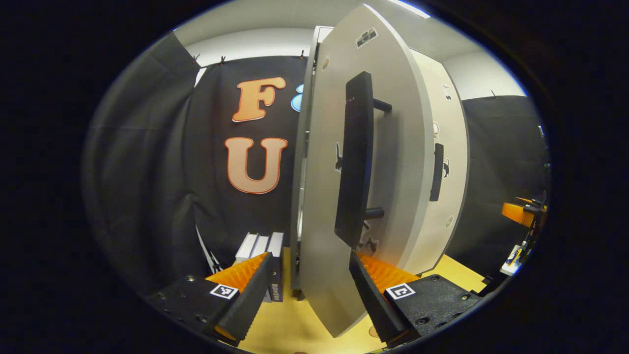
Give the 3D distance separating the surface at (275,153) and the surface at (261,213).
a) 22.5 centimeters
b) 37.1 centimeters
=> b) 37.1 centimeters
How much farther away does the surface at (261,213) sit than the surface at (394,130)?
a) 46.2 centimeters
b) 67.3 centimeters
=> b) 67.3 centimeters
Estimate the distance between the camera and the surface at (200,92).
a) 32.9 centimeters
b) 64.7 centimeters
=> b) 64.7 centimeters
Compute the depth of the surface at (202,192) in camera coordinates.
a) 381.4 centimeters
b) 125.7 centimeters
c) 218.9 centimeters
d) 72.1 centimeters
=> d) 72.1 centimeters
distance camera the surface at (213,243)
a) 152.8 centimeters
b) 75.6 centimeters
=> b) 75.6 centimeters
